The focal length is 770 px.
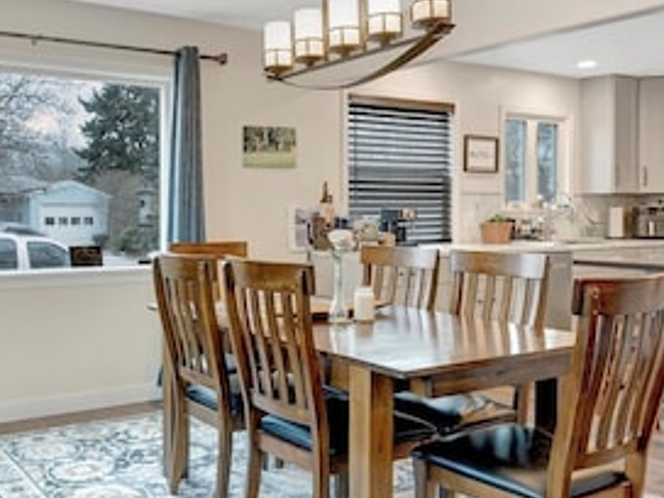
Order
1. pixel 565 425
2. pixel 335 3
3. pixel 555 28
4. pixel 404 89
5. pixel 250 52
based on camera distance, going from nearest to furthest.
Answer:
pixel 565 425
pixel 335 3
pixel 555 28
pixel 250 52
pixel 404 89

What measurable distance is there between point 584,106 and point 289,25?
16.7ft

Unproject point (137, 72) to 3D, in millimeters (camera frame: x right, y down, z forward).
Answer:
(-1226, -1117, 4621)

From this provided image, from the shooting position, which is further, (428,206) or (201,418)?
(428,206)

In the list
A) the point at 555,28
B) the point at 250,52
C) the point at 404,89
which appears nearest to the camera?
the point at 555,28

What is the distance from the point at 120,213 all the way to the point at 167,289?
1.84 meters

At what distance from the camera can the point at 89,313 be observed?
4537mm

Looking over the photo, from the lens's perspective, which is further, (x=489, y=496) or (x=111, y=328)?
(x=111, y=328)

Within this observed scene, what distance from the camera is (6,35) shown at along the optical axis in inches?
160

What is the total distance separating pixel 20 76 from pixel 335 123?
7.62 ft

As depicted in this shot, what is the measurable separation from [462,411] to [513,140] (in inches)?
181

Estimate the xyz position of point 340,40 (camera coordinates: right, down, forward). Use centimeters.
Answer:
(3, -82, 297)

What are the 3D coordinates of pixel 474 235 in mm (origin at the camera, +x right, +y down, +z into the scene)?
(1183, -142, 6829)

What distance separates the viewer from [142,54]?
15.1 feet

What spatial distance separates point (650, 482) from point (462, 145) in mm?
3472

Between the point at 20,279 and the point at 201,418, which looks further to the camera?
the point at 20,279

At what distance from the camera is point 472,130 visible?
676 centimetres

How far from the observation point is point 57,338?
4.41 metres

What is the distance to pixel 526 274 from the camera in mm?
3255

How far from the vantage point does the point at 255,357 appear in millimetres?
2769

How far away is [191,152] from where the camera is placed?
4.72 m

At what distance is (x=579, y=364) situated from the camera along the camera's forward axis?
2.14m

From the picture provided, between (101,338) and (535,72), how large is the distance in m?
4.68
